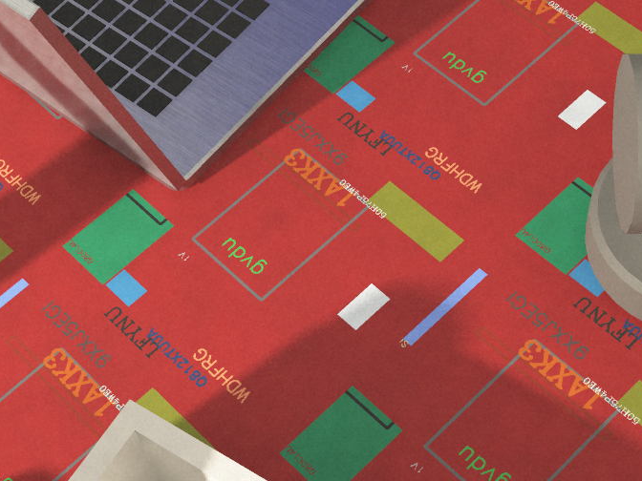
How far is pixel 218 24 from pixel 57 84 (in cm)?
16.1

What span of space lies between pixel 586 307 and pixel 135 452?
26.8cm

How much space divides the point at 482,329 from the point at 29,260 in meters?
0.272

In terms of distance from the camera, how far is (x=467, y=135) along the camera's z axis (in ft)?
2.810

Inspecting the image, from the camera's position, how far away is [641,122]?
0.676m

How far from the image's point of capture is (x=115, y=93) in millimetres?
877

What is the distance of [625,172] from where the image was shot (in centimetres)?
72.0

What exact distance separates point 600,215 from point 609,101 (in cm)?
11.1

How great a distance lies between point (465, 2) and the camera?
2.989 ft

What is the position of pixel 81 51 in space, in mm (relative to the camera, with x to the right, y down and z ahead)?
(-154, -122, 897)

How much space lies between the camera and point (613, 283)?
2.543ft

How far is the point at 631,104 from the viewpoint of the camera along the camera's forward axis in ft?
2.290

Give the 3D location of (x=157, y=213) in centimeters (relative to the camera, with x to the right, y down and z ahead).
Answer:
(-9.9, -1.6, 84.3)

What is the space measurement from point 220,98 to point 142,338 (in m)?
0.165

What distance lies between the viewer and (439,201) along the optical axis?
0.833 m

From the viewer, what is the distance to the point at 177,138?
855 mm

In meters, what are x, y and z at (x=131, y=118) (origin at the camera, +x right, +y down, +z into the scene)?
(-0.103, -0.066, 0.755)
